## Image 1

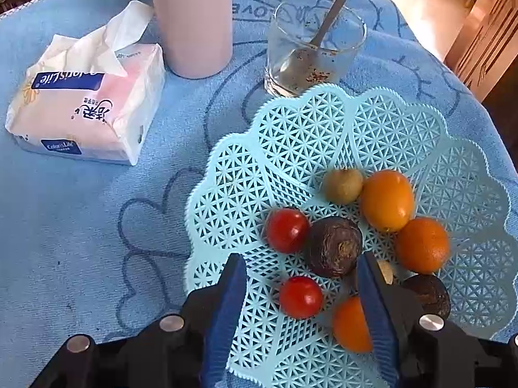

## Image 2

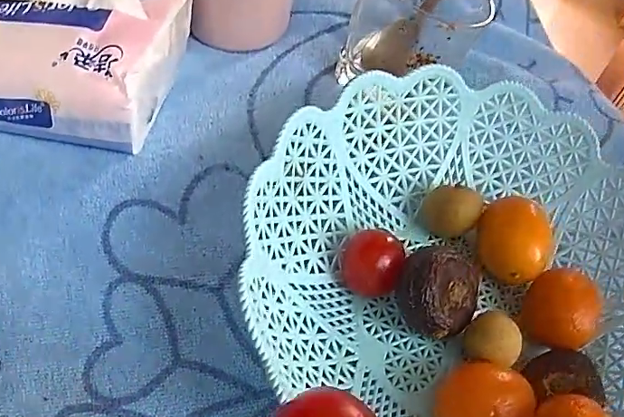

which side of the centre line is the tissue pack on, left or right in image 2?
Left.
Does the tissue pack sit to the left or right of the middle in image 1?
Left.
